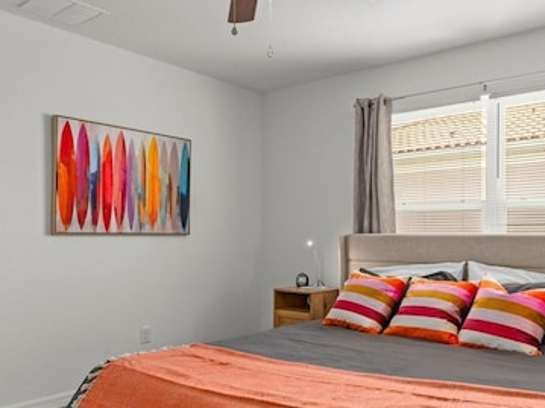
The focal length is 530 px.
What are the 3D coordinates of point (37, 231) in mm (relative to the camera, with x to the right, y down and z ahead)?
(-1567, 196, 3853)

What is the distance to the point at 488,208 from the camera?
145 inches

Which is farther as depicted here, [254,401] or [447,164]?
[447,164]

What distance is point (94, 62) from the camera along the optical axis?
13.8ft

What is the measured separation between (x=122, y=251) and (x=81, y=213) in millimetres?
442

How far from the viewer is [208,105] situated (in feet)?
16.3

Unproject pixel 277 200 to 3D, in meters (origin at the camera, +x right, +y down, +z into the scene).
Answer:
(0.06, -0.02, 5.21)

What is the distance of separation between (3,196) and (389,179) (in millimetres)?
2709

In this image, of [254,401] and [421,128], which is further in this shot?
[421,128]

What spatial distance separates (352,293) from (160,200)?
1.91 m

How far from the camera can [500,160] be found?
3.66 metres

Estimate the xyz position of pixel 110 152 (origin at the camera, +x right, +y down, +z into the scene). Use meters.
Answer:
(-1.18, -0.37, 4.20)

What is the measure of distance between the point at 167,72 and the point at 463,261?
2861mm

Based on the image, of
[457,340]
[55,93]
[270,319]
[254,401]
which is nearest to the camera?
[254,401]

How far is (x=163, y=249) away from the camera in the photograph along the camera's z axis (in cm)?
454

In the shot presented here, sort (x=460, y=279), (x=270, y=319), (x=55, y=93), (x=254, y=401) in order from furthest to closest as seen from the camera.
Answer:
(x=270, y=319) > (x=55, y=93) > (x=460, y=279) > (x=254, y=401)

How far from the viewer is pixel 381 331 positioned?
308 cm

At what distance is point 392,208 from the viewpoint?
422 centimetres

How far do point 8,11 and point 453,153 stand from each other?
3.16m

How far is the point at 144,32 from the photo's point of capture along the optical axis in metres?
3.97

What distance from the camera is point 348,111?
15.2ft

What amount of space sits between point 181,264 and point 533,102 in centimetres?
307
